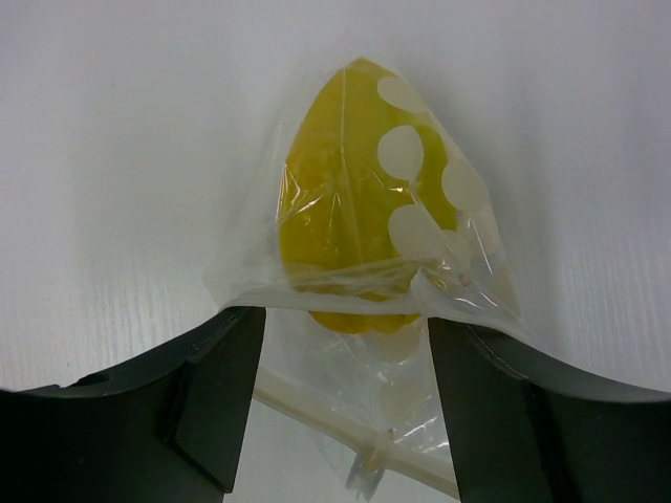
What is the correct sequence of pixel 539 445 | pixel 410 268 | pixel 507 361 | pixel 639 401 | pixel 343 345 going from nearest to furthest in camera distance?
pixel 639 401 → pixel 539 445 → pixel 507 361 → pixel 410 268 → pixel 343 345

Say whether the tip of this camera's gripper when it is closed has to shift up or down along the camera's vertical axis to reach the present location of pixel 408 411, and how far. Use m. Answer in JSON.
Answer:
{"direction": "down", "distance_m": 0.050}

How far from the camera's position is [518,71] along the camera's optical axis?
7.23 inches

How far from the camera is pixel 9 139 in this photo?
0.606ft

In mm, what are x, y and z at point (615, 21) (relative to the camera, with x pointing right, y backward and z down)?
(125, -184, -105)

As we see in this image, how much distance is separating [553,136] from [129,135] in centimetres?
19.1

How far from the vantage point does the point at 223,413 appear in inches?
4.16

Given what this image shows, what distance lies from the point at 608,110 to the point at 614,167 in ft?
0.09

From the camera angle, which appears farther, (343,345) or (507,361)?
(343,345)

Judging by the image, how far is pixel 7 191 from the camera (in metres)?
0.18

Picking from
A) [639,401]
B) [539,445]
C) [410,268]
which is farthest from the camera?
[410,268]

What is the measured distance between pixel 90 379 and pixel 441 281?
91mm

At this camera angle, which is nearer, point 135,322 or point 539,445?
point 539,445

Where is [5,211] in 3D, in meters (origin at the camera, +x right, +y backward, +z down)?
(-0.152, -0.184, -0.019)

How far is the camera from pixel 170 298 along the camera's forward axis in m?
0.18

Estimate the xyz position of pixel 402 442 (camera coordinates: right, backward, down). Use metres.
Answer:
(0.027, -0.178, 0.083)

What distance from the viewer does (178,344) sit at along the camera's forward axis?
0.10 metres

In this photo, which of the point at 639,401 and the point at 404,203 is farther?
the point at 404,203

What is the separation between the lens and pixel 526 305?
0.587 ft

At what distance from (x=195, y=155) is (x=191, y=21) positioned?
2.47 inches

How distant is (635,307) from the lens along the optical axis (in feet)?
0.59

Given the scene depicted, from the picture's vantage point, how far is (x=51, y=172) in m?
0.18

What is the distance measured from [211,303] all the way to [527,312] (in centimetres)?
13.9

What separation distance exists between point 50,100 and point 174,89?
57mm

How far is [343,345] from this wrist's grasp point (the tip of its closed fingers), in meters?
0.03

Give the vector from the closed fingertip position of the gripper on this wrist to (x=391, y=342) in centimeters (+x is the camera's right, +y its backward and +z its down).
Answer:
(1.9, -1.4, 1.7)

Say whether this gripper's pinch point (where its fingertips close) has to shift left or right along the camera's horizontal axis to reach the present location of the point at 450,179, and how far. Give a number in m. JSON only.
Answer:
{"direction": "right", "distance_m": 0.033}
